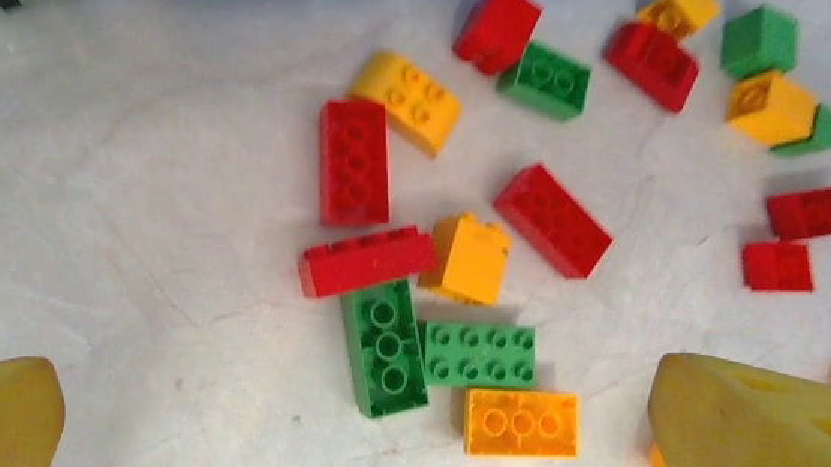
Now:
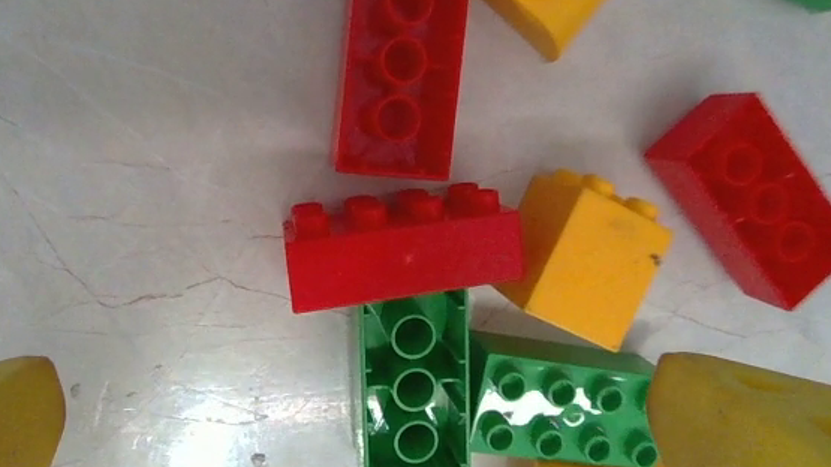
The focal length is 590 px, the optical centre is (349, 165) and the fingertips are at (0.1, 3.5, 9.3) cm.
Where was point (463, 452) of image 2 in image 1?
[422, 384]
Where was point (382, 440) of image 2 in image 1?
[374, 381]
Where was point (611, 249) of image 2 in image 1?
[481, 248]
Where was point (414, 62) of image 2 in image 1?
[362, 162]
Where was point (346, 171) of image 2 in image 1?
[331, 224]
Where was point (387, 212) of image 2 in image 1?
[359, 241]
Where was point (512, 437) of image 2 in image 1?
[448, 370]
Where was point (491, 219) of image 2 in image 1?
[415, 238]
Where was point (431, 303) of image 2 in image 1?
[390, 296]
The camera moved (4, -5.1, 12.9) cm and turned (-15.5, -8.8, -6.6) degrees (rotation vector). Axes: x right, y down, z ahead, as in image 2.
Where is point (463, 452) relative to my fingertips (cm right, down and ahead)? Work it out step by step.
Same point in image 1: (422, 384)
Lens distortion: small
With the camera's turn undone = (422, 384) rotated by (15.5, 8.8, 6.6) degrees = (493, 230)
Shift in y = 230 - 452 = -222 px
Pixels from centre = 230 - 165 = 65 px
Depth = (focal length × move down - pixels from centre × move ahead) / shift = (590 × (-5.1) - 65 × 12.9) / (-222) = (-3009 - 838.5) / (-222) = -3847.5 / (-222) = 17.3 cm
Right of the camera = (x - centre x) × depth / focal length = (463 - 349) × 17.3 / 590 = 3.3 cm
Down from the camera = (y - centre y) × depth / focal length = (452 - 165) × 17.3 / 590 = 8.4 cm
Offset = (right, down, depth) - fingertips = (3.3, 8.4, 17.3) - (0.1, 3.5, 9.3) = (3.2, 4.9, 8.0) cm
Between the fingers? no
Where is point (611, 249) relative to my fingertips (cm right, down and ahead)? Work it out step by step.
Same point in image 1: (481, 248)
Lens distortion: small
With the camera's turn undone = (481, 248) rotated by (15.5, 8.8, 6.6) degrees = (578, 108)
Shift in y = 108 - 249 = -141 px
Pixels from centre = 108 - 165 = -57 px
Depth = (focal length × move down - pixels from centre × move ahead) / shift = (590 × (-5.1) - (-57) × 12.9) / (-141) = (-3009 - (-735.3)) / (-141) = -2273.7 / (-141) = 16.1 cm
Right of the camera = (x - centre x) × depth / focal length = (611 - 349) × 16.1 / 590 = 7.1 cm
Down from the camera = (y - centre y) × depth / focal length = (249 - 165) × 16.1 / 590 = 2.3 cm
Offset = (right, down, depth) - fingertips = (7.1, 2.3, 16.1) - (0.1, 3.5, 9.3) = (7.0, -1.2, 6.8) cm
Between the fingers? no
